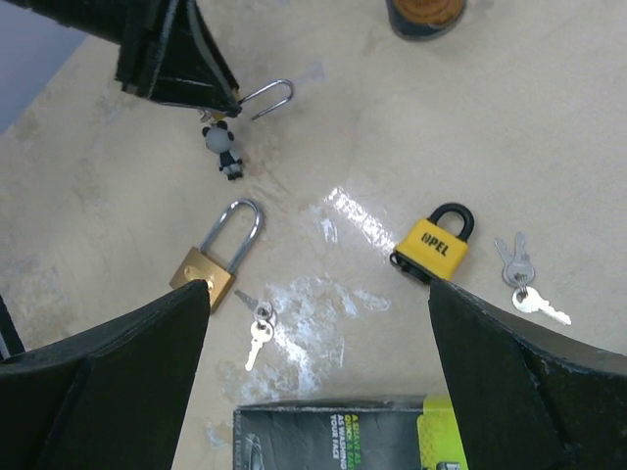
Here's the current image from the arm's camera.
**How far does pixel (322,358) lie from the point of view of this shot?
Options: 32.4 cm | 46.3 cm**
32.4 cm

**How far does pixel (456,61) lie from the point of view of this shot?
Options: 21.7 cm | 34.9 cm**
34.9 cm

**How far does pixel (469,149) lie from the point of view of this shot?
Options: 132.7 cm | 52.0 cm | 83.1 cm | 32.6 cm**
32.6 cm

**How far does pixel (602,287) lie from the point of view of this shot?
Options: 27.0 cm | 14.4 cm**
27.0 cm

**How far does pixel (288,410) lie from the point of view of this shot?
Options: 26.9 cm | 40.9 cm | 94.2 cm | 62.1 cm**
26.9 cm

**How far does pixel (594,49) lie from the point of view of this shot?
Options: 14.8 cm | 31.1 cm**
31.1 cm

